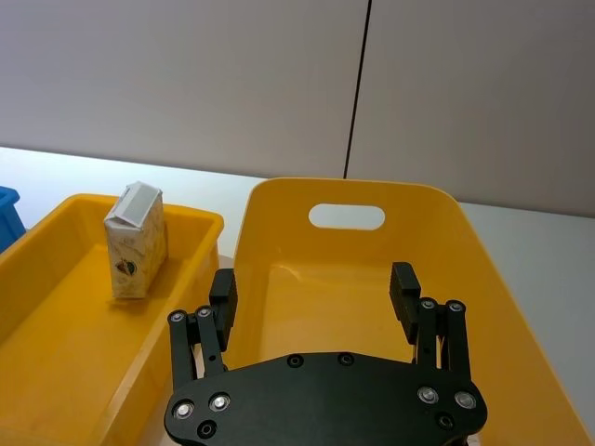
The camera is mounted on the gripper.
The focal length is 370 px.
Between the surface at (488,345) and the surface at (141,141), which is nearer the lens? surface at (488,345)
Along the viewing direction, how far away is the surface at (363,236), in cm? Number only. 38.7
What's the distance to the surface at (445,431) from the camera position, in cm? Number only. 10.0
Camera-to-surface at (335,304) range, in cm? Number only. 37.3
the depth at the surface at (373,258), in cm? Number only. 40.3
